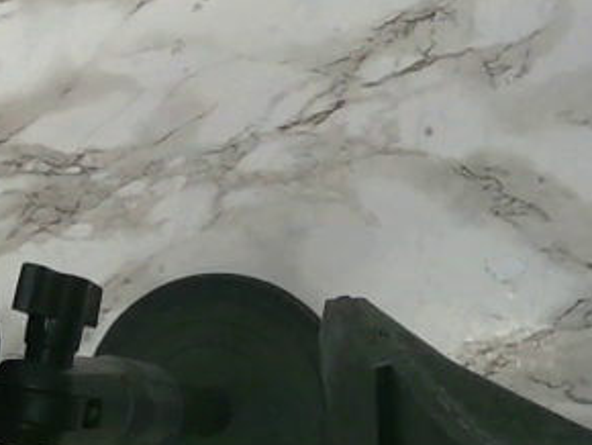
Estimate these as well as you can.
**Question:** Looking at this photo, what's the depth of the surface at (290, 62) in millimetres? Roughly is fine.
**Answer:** 358

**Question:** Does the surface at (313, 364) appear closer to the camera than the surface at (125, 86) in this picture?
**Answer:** yes

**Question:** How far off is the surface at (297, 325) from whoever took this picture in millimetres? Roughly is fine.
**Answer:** 317

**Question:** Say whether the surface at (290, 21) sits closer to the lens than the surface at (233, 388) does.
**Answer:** no

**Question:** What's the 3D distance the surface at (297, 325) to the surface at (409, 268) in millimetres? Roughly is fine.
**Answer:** 52

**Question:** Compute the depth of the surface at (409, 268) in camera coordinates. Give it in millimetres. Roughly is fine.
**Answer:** 331

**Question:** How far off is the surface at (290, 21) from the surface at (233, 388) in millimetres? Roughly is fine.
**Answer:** 165

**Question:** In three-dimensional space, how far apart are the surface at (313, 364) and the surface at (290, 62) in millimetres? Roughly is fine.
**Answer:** 133

